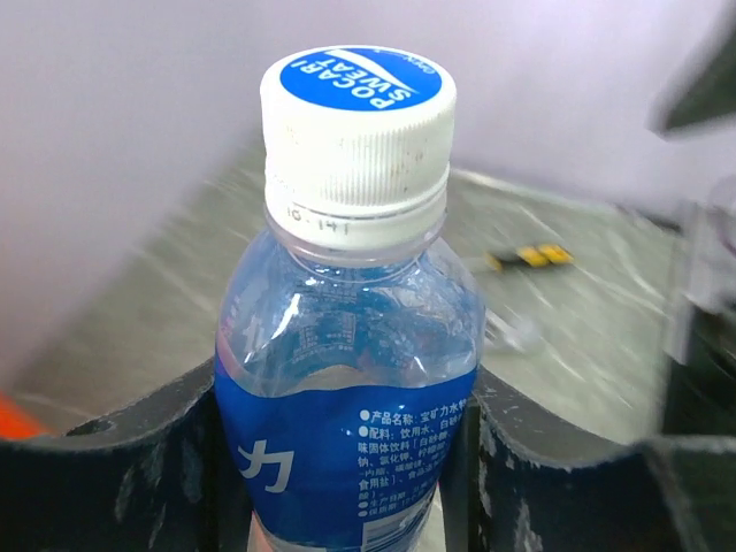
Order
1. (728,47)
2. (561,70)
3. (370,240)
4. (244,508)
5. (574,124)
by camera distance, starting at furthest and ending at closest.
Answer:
(574,124), (561,70), (728,47), (244,508), (370,240)

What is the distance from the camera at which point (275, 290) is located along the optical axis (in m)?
0.087

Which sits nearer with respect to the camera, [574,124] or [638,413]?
[638,413]

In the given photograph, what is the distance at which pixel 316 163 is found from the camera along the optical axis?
0.073m

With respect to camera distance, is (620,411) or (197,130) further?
(197,130)

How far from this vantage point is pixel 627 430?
0.517 m

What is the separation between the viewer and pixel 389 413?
0.282 ft

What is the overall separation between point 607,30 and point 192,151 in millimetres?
606

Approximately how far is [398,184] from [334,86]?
18 mm

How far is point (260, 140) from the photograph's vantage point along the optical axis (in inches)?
34.21

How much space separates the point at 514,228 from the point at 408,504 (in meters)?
0.647

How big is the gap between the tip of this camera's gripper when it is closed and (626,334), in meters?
0.541

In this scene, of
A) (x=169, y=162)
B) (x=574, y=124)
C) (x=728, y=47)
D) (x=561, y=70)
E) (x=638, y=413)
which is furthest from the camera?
(x=169, y=162)

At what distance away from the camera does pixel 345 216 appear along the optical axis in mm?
76

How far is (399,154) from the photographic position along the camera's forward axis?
0.236ft

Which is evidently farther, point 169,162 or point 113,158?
point 169,162

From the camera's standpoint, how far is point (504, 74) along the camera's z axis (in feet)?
2.252

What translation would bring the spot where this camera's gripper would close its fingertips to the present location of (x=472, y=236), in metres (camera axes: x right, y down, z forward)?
(0.151, -0.074, 0.551)

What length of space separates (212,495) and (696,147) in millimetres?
750

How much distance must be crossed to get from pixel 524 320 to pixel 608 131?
0.993 ft

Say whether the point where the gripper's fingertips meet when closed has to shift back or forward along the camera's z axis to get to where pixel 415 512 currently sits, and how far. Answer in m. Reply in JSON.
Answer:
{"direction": "back", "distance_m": 0.046}

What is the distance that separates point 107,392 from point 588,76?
2.347ft

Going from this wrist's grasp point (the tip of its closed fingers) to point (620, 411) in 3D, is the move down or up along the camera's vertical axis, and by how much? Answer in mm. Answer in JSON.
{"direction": "down", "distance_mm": 128}

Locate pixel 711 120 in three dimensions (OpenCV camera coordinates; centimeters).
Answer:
(14.5, -6.6, 20.6)

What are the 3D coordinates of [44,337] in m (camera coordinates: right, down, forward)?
(-0.418, 0.079, 0.639)

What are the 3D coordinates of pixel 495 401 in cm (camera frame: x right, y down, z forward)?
(2.3, 2.3, 9.1)

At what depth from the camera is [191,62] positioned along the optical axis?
72.6 cm
